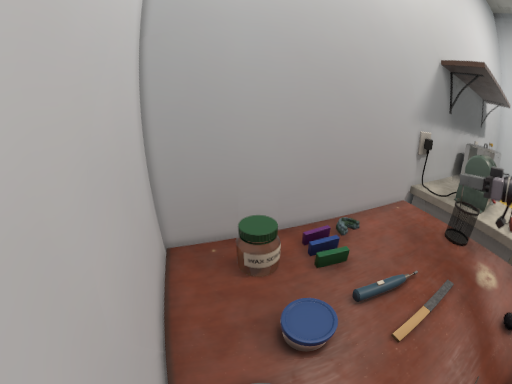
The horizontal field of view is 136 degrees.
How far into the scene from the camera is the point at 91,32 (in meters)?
0.11

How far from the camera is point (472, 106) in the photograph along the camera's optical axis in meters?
0.69

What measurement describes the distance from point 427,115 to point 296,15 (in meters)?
0.59

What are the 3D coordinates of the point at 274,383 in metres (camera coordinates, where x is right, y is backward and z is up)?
(0.022, -0.184, -0.228)

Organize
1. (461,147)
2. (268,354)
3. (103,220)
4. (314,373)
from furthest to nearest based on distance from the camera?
(461,147) > (268,354) > (314,373) > (103,220)

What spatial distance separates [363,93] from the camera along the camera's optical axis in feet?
1.51

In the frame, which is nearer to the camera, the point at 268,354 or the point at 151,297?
the point at 268,354

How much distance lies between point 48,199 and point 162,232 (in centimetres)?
37.2

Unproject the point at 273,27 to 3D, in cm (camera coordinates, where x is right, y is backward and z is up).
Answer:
(3.5, -34.5, 33.2)

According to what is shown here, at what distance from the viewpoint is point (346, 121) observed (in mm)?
473

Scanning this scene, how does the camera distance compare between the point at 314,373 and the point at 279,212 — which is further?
the point at 279,212

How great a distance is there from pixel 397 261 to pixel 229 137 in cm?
43.5

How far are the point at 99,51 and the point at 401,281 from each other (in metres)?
0.53

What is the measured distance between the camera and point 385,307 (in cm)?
27.2

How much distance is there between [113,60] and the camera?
0.18m

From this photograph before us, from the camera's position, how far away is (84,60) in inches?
4.44

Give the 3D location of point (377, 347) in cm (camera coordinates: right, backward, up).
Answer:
(16.8, -20.9, -21.5)

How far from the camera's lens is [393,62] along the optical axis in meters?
0.45

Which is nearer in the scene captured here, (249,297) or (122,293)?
(122,293)

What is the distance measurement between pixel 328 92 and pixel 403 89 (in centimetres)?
30.4

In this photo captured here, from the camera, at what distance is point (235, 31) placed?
1.083 ft

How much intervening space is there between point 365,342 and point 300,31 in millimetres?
572

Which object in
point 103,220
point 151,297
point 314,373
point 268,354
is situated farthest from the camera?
point 151,297
